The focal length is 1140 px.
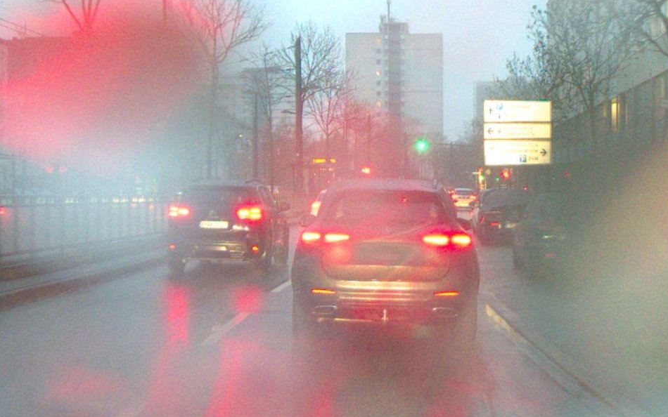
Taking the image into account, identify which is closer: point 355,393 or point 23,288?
point 355,393

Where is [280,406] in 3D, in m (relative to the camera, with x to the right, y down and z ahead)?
(-0.47, 1.71, 10.37)

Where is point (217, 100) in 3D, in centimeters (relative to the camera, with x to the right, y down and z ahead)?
(-358, -317, 3506)

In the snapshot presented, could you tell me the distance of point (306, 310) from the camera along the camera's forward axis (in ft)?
34.3

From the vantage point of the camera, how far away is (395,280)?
410 inches

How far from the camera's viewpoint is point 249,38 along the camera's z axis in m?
33.8

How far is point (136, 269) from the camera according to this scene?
19.9m

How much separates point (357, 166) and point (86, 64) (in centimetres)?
1358

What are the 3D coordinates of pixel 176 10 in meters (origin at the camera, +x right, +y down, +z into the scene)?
(-4.64, -5.57, 33.46)

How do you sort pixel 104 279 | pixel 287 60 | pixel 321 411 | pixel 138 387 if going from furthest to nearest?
pixel 287 60 > pixel 104 279 > pixel 321 411 > pixel 138 387

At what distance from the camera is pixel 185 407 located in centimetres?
791

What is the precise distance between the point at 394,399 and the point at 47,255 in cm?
986

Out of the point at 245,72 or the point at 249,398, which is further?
the point at 245,72

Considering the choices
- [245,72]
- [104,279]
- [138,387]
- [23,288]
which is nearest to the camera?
[138,387]

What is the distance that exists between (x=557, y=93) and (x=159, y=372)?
124 feet

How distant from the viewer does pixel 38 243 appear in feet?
59.7

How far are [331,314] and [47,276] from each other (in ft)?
26.9

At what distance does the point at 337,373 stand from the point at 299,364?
1.27 feet

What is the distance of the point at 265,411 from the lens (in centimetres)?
1032

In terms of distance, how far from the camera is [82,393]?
28.9 ft

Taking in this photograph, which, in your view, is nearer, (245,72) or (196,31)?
(196,31)

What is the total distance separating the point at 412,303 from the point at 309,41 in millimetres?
50786

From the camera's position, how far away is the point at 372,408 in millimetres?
10272
